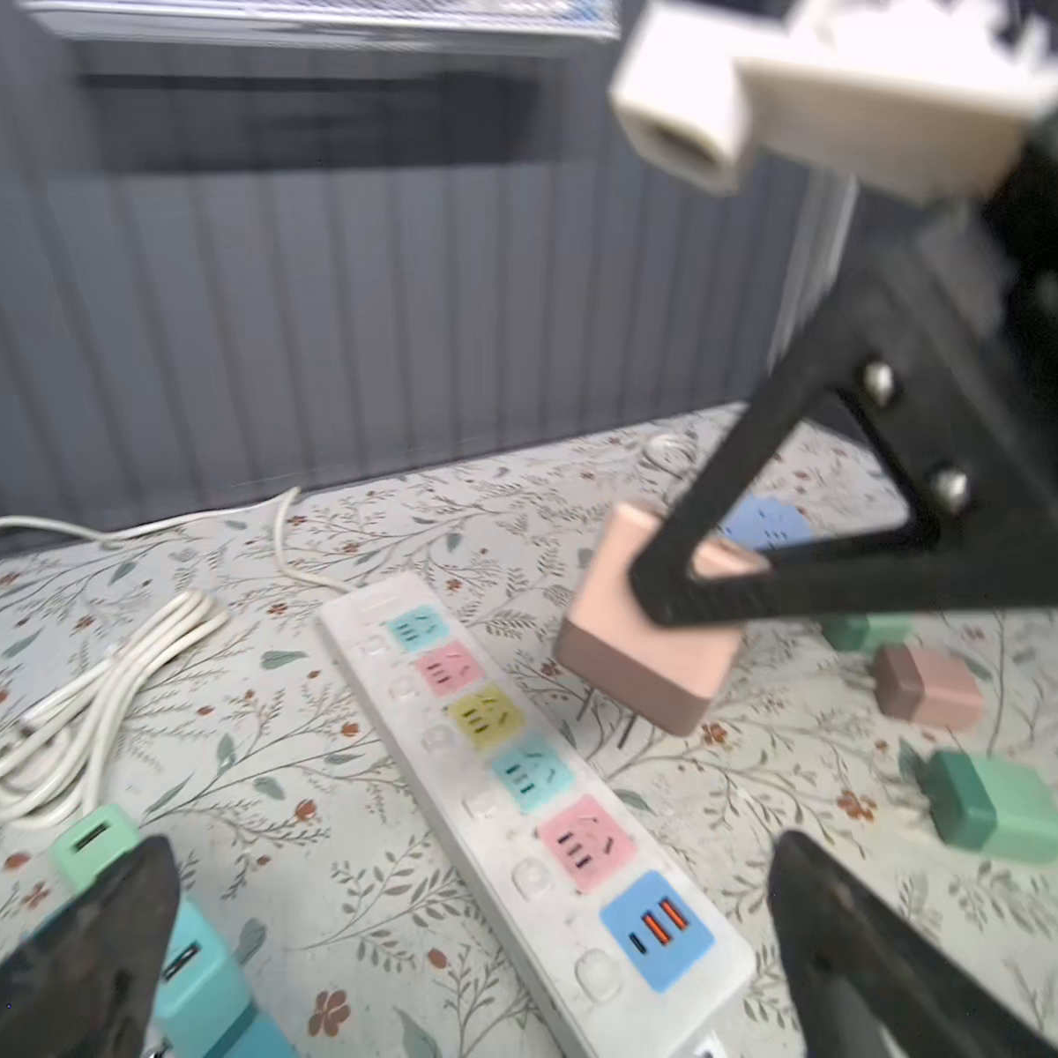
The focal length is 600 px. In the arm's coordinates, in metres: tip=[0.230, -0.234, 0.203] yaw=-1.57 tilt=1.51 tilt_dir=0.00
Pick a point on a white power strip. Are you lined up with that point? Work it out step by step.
White power strip: at (531, 805)
Where the gripper would land if lowered straight down: below the image
Error right in the image ≈ 0.026 m
Error up in the image ≈ 0.131 m
Image right, in the arm's axes = (cos(yaw), sin(yaw)) = (cos(-1.57), sin(-1.57)) = (0.001, -1.000)
Image up, in the arm's axes = (-sin(yaw), cos(yaw)) = (1.000, 0.001)
Move = error right · image right + error up · image up = 0.026 · (0.001, -1.000) + 0.131 · (1.000, 0.001) = (0.131, -0.026) m
Goal = tip + move = (0.230, -0.234) + (0.131, -0.026) = (0.361, -0.260) m
Length of the move = √(0.131² + (-0.026)²) = 0.134 m
Lined up (within 0.02 m)? 0.134 ≥ 0.02, so no
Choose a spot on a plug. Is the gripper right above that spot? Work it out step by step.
Plug: at (641, 642)
Where the gripper would land if lowered straight down: below the image
Error right in the image ≈ 0.043 m
Error up in the image ≈ 0.059 m
Image right, in the arm's axes = (cos(yaw), sin(yaw)) = (cos(-1.57), sin(-1.57)) = (0.001, -1.000)
Image up, in the arm's axes = (-sin(yaw), cos(yaw)) = (1.000, 0.001)
Move = error right · image right + error up · image up = 0.043 · (0.001, -1.000) + 0.059 · (1.000, 0.001) = (0.059, -0.043) m
Goal = tip + move = (0.230, -0.234) + (0.059, -0.043) = (0.289, -0.277) m
Length of the move = √(0.059² + (-0.043)²) = 0.073 m
Lined up (within 0.02 m)? 0.073 ≥ 0.02, so no
